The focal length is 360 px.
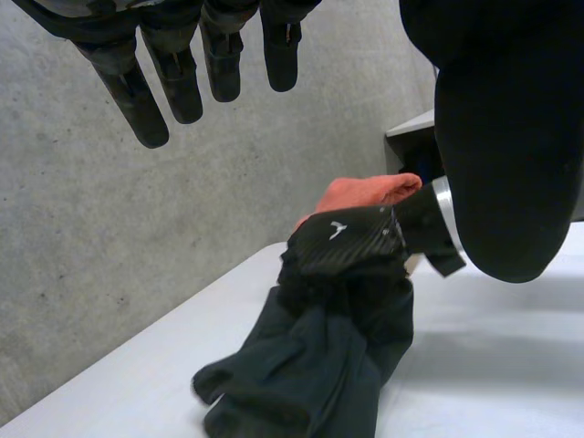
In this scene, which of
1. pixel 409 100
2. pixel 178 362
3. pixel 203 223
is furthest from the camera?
pixel 409 100

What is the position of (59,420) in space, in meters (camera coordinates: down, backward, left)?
(0.282, -0.504, 0.331)

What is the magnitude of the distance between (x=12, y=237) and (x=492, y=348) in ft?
2.29

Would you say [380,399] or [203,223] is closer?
[380,399]

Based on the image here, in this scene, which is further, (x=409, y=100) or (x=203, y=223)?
(x=409, y=100)

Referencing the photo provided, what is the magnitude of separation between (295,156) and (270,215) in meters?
0.24

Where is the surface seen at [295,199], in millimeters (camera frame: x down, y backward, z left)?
(-73, -1153, -7)

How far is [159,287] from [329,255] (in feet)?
1.83

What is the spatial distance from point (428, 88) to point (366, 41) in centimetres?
90.8

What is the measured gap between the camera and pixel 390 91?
6.061ft

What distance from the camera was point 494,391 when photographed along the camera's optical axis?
33.5 centimetres

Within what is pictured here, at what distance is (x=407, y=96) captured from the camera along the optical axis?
2.05 metres

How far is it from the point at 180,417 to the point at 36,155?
1.606 feet

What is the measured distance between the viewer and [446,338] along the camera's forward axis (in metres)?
0.42

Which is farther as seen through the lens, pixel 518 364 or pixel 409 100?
pixel 409 100

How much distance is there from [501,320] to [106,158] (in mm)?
709

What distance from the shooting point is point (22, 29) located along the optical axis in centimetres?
59.9

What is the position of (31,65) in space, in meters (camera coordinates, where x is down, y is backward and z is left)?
(-0.268, -0.605, 0.445)

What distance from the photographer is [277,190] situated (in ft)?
3.56

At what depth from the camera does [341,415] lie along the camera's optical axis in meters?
0.29

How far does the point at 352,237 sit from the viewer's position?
316 mm

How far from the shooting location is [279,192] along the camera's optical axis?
1.09 m

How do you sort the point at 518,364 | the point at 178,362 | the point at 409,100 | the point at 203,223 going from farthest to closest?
the point at 409,100 → the point at 203,223 → the point at 178,362 → the point at 518,364
